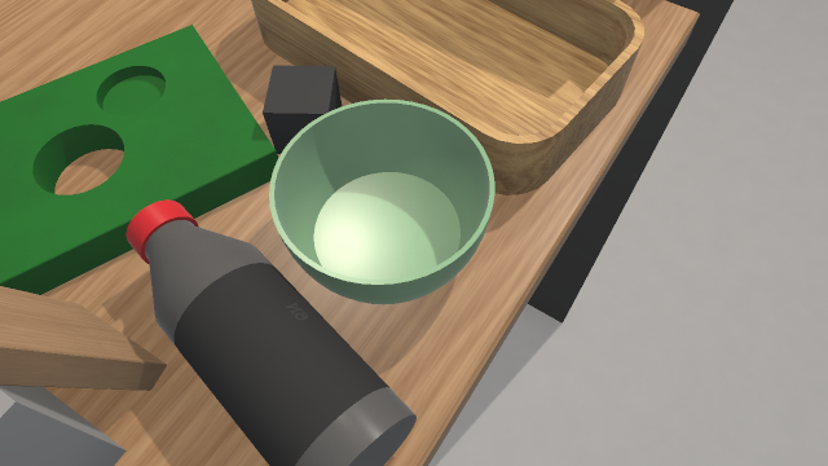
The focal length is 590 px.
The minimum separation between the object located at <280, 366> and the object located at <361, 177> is 0.8 cm.
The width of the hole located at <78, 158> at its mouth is 4.8 cm.
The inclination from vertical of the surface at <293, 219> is 16°.
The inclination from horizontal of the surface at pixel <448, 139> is 84°.
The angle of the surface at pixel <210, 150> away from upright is 90°.
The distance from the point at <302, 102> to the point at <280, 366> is 15.3 cm.
